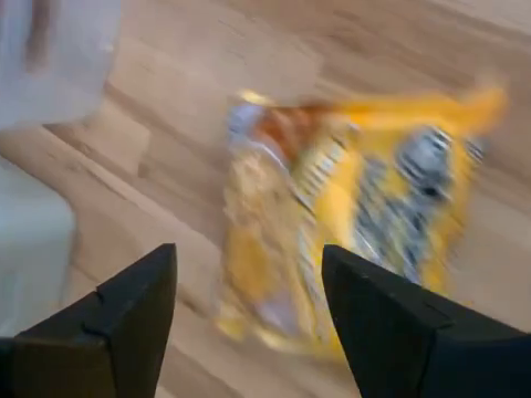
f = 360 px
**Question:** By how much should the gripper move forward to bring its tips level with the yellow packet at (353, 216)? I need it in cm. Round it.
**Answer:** 5

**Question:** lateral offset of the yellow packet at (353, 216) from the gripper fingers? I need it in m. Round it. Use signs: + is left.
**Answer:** -0.05

